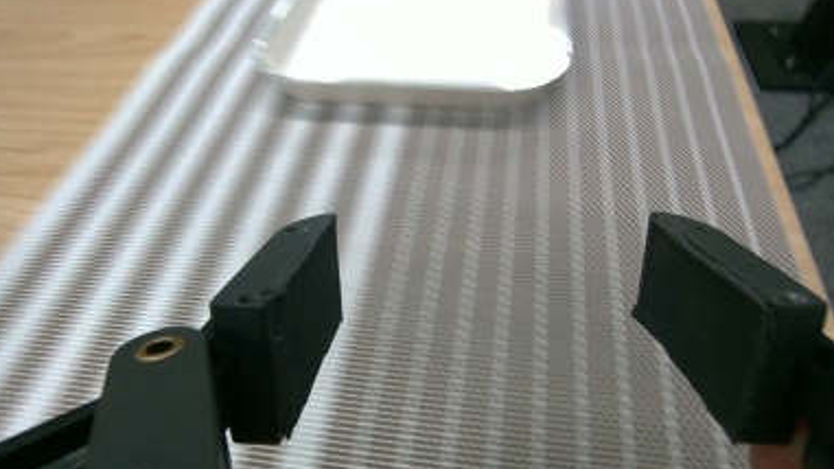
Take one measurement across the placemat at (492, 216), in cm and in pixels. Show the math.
Physical span: about 30.9 cm
Opposite edges: (33, 216), (793, 216)
Span in the image = 793 - 33 = 760 px
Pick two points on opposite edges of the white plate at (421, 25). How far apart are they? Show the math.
Physical span: about 15.5 cm
Opposite edges: (270, 30), (568, 30)
Span in the image = 568 - 270 = 298 px
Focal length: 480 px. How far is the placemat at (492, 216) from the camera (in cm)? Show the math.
Distance from the camera = focal length * physical span / span in the image = 480 * 30.9 / 760 = 19.5 cm
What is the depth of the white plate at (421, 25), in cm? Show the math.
Distance from the camera = focal length * physical span / span in the image = 480 * 15.5 / 298 = 25.0 cm
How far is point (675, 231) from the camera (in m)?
0.09
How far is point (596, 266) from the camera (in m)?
0.17
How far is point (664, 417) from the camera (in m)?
0.14
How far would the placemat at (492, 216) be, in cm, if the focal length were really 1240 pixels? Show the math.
Distance from the camera = focal length * physical span / span in the image = 1240 * 30.9 / 760 = 50.4 cm
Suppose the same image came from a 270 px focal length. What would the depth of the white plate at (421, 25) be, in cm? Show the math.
Distance from the camera = focal length * physical span / span in the image = 270 * 15.5 / 298 = 14.0 cm
